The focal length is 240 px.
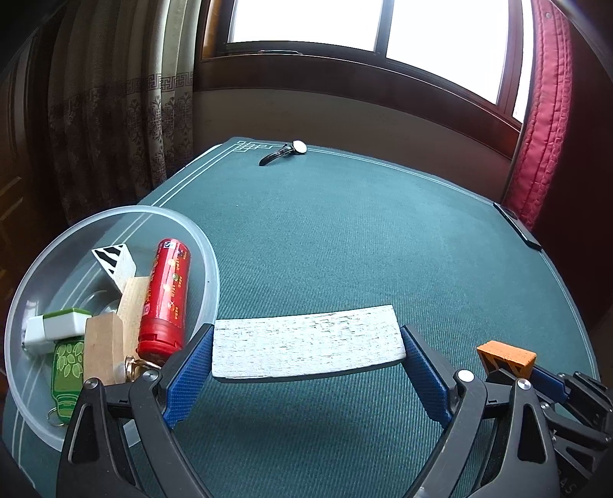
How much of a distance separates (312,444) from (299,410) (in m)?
0.023

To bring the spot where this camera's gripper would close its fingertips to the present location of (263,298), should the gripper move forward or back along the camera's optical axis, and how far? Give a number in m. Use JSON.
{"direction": "forward", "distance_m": 0.046}

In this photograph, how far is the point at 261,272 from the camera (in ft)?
0.642

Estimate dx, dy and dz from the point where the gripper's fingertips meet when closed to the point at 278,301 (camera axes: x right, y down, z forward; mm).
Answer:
(-21, -2, 46)

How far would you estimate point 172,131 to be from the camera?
0.567 m

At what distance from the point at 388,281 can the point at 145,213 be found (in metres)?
0.241

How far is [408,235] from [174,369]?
267 millimetres

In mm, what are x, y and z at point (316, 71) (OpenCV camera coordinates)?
(27, -516, 495)

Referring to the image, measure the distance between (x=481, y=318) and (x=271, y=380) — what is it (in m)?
0.210

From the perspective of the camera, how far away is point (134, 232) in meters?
0.199

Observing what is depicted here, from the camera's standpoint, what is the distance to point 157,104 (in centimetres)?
45.1

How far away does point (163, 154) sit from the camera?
0.572 metres

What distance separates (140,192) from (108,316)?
718 mm

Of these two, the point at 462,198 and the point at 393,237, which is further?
the point at 462,198

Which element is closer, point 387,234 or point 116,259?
point 116,259

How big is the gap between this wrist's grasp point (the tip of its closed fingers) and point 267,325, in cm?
3.0

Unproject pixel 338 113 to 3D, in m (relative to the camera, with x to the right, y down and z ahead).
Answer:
(0.089, -0.407, 0.568)

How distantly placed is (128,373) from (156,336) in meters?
0.028

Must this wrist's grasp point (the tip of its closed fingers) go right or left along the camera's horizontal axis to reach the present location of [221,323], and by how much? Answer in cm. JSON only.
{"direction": "left", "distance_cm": 4.1}

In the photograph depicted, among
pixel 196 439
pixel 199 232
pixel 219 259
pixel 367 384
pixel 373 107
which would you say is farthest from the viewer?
pixel 373 107

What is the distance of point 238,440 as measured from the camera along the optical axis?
9.9 centimetres

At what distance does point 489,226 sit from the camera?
338mm

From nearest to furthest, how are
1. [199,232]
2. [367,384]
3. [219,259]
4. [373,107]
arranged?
1. [367,384]
2. [199,232]
3. [219,259]
4. [373,107]

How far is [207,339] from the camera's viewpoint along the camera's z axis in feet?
0.324

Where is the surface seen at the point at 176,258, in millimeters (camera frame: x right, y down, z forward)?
(-93, 0, 151)

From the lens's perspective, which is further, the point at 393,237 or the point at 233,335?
the point at 393,237

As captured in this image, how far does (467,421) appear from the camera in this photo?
0.146 feet
